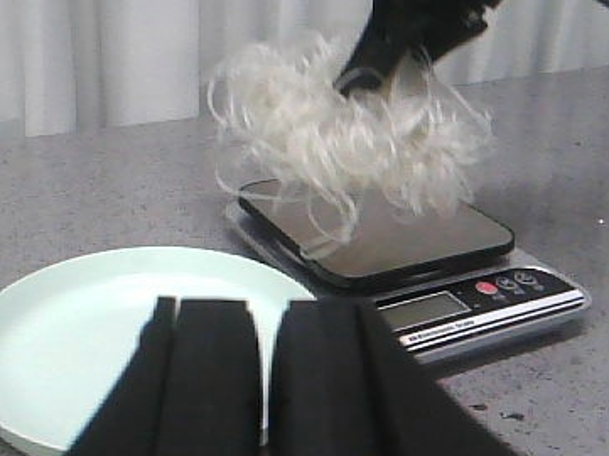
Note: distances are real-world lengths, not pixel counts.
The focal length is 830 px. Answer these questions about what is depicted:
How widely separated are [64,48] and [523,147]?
43.1cm

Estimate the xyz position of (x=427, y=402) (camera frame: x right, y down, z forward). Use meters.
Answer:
(0.013, 0.018, 0.088)

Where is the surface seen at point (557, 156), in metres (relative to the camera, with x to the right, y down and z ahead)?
(0.228, -0.065, 0.756)

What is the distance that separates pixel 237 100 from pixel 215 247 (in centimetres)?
14.2

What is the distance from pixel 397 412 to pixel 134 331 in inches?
14.98

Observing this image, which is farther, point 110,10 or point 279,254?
point 110,10

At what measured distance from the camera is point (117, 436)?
0.267ft

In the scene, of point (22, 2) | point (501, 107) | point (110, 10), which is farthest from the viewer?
point (501, 107)

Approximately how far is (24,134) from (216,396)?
710 mm

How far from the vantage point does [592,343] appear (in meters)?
0.474

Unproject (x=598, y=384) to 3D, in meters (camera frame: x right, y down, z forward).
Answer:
(0.149, 0.079, 0.439)

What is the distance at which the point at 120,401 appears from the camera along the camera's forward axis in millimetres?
88

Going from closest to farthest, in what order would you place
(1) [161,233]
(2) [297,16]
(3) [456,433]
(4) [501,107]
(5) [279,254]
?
1. (3) [456,433]
2. (5) [279,254]
3. (1) [161,233]
4. (2) [297,16]
5. (4) [501,107]

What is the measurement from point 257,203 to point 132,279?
3.72 inches

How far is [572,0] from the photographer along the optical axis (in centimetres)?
102.9

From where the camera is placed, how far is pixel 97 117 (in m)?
0.793

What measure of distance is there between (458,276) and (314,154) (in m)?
0.124

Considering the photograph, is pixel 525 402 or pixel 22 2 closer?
pixel 525 402

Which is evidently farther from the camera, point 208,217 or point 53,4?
point 53,4

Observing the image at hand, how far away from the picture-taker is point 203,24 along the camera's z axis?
0.801m

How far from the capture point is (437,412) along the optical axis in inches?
3.39

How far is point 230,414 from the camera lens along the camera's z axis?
0.286 feet

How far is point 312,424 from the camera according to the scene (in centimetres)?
9.0
